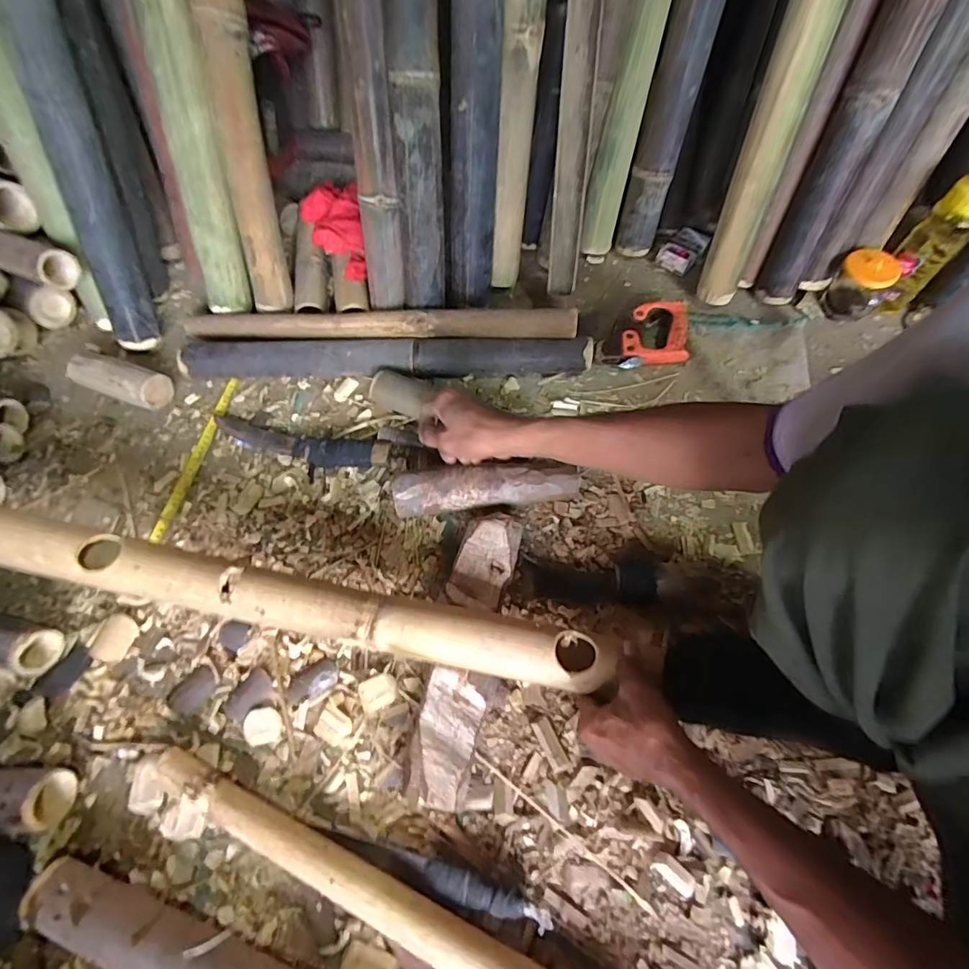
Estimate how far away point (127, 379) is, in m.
0.739
